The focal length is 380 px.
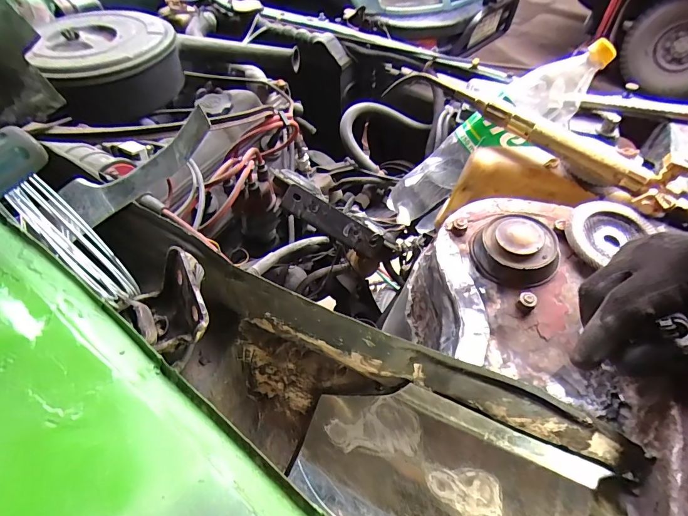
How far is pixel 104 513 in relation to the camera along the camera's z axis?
146 millimetres

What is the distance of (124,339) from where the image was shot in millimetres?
216

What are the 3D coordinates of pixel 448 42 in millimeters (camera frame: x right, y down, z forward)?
(667, -1377, 2409)

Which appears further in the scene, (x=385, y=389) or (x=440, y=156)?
(x=440, y=156)

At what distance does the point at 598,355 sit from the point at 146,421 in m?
0.271

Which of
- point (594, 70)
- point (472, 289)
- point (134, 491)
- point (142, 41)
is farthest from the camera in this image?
point (142, 41)

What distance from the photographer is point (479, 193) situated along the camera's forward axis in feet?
1.455

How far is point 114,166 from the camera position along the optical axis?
395mm

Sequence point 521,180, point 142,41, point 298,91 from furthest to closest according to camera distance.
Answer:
point 298,91, point 142,41, point 521,180

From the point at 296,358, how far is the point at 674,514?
24.6 centimetres

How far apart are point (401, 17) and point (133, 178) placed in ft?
6.969

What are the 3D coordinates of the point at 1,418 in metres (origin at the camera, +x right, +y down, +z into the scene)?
(-0.148, 0.070, 0.163)

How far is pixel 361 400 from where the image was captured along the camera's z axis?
0.295 m

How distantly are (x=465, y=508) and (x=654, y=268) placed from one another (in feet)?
0.673

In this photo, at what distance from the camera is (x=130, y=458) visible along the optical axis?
0.523 ft

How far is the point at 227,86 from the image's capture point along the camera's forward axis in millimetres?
710

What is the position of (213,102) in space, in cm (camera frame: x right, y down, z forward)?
(-22.2, -26.6, 64.3)

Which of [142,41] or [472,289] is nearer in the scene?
[472,289]

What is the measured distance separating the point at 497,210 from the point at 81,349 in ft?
1.202

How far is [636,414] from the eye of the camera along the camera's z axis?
0.265m

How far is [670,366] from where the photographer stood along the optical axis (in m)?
0.233

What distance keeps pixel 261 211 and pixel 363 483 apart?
0.444 metres

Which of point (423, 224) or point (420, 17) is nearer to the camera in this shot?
point (423, 224)
